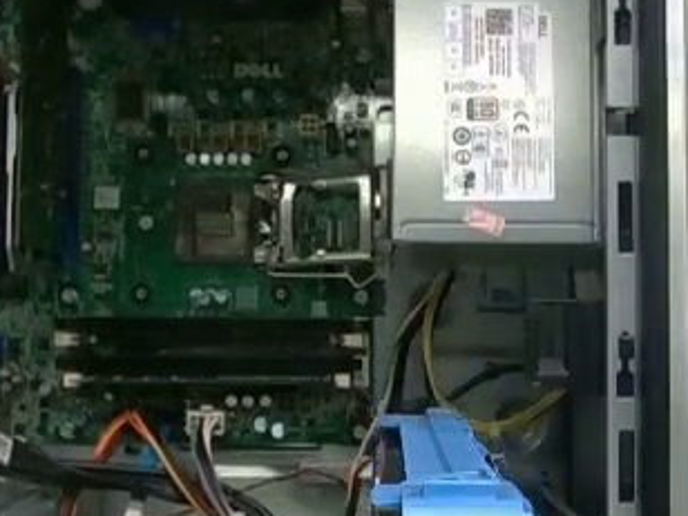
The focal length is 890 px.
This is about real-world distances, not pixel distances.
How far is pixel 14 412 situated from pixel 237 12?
9.38 inches

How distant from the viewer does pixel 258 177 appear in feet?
1.585

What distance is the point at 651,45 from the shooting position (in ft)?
1.073

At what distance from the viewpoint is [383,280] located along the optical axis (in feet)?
1.580

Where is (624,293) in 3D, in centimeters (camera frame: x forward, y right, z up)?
(32.2, 10.4, -1.3)

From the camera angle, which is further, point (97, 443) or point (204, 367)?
point (204, 367)

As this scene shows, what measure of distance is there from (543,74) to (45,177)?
248 mm

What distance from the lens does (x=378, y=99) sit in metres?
0.489

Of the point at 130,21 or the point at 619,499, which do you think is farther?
the point at 130,21

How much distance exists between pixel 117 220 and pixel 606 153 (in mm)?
270

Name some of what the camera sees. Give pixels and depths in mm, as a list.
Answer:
- power supply (499, 70): 341 mm

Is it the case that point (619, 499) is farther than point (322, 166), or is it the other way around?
point (322, 166)

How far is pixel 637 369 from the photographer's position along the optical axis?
31.9 cm

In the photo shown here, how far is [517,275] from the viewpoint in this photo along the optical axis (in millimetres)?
482

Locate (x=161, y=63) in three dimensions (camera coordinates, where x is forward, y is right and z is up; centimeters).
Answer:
(49.2, -9.8, 10.5)

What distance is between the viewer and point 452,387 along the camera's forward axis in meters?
0.475

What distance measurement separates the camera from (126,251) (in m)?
0.483

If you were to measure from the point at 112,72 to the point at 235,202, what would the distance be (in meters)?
0.098
